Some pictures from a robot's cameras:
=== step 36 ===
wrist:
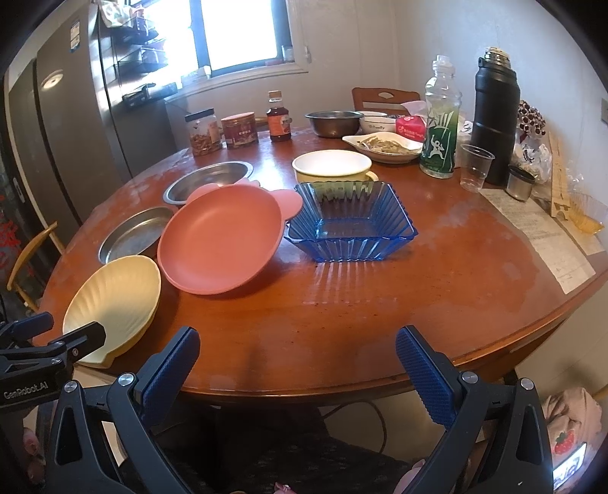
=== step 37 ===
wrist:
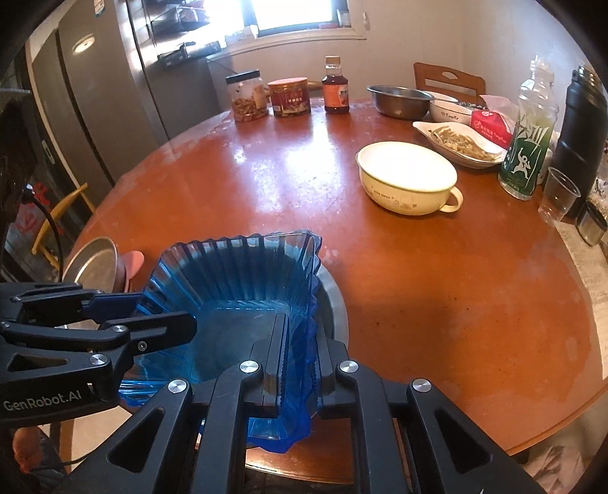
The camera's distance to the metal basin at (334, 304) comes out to 5.2 inches.
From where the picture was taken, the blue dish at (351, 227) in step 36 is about 10.5 inches away.
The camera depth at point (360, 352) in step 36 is 6.3 inches.
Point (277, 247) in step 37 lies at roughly 5.6 inches from the camera.
